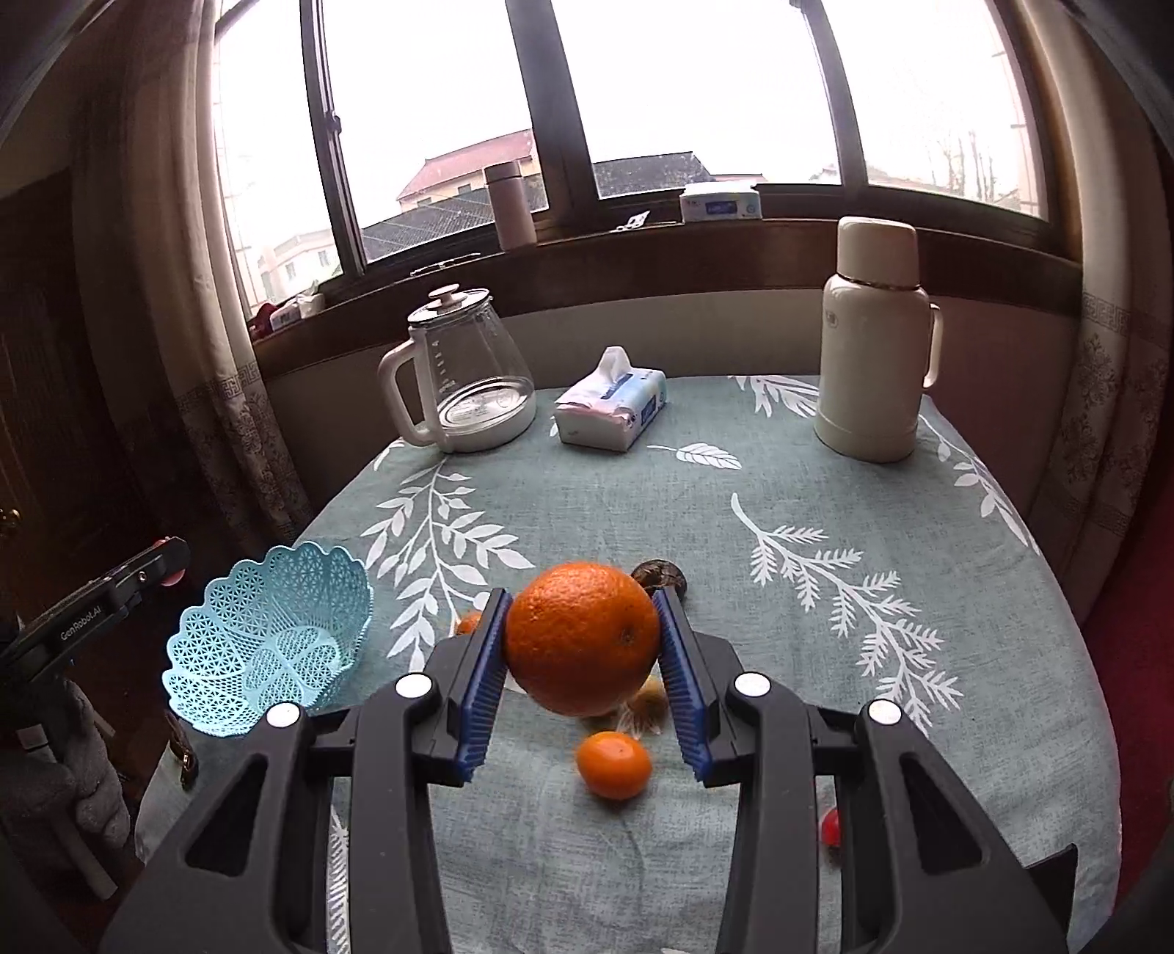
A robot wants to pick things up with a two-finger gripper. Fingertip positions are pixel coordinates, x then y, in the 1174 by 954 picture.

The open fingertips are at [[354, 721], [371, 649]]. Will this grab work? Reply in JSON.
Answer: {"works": false, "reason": "finger_hits_object"}

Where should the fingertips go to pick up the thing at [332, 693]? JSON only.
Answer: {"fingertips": [[347, 659], [382, 711]]}

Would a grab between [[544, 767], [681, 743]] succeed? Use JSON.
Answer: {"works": true}

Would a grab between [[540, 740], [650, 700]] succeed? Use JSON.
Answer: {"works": false, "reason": "misses"}

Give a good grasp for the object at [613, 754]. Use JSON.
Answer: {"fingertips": [[566, 787], [665, 751]]}

